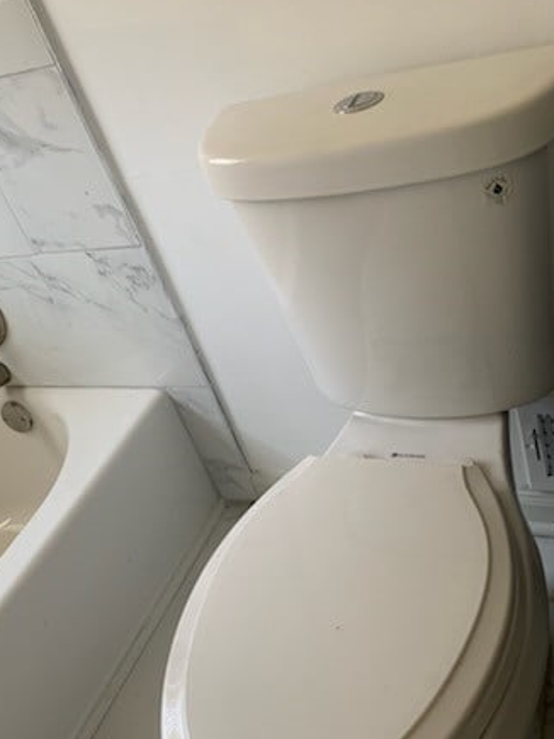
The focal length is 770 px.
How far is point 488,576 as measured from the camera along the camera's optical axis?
75 cm

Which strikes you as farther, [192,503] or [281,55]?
[192,503]

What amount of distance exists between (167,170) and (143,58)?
16 centimetres

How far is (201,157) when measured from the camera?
0.86m

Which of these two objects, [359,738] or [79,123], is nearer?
[359,738]

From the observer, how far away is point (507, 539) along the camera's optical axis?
0.79 meters

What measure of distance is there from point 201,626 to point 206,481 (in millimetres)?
714

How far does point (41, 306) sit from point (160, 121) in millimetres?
447

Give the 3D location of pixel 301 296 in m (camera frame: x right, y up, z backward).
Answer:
(0.03, 0.09, -0.92)

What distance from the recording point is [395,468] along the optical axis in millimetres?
898

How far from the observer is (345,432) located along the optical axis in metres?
1.01

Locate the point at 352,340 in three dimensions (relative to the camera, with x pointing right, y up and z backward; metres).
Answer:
(0.09, 0.04, -0.94)

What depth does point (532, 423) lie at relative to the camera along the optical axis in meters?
1.14

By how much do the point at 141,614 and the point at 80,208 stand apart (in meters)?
0.70

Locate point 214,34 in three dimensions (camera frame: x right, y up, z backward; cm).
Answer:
(-8, 42, -95)

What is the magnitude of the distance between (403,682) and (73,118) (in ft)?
2.78

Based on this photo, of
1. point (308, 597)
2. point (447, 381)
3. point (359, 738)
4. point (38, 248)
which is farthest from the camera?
point (38, 248)

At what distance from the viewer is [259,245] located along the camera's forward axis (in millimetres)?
890

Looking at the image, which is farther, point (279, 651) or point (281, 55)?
point (281, 55)

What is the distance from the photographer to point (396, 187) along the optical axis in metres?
0.78

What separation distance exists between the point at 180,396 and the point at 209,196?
0.42 m

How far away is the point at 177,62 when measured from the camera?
99 cm

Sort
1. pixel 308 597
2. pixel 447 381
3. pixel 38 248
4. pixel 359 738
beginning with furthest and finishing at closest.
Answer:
pixel 38 248 → pixel 447 381 → pixel 308 597 → pixel 359 738
